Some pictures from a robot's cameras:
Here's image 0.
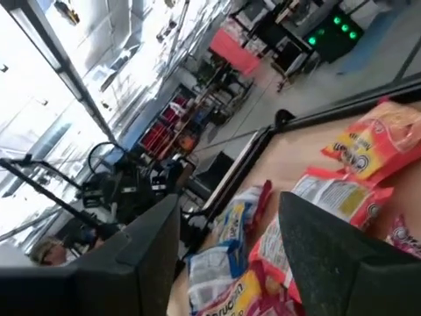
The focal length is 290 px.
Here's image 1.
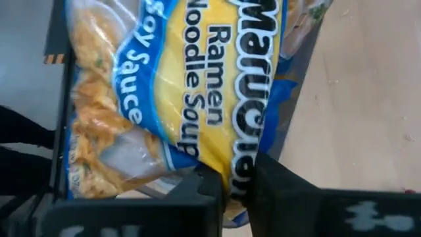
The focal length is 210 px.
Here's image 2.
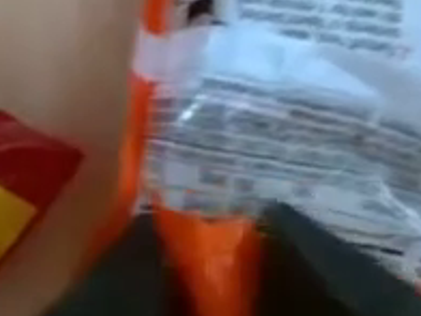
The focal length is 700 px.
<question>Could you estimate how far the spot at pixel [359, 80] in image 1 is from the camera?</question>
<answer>22 cm, roughly.</answer>
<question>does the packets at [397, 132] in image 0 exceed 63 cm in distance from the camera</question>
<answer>No</answer>
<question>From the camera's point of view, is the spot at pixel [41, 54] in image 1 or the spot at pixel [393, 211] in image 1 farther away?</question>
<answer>The spot at pixel [41, 54] in image 1 is farther.</answer>
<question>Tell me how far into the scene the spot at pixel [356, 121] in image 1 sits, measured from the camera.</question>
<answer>Estimated at 21 cm.</answer>
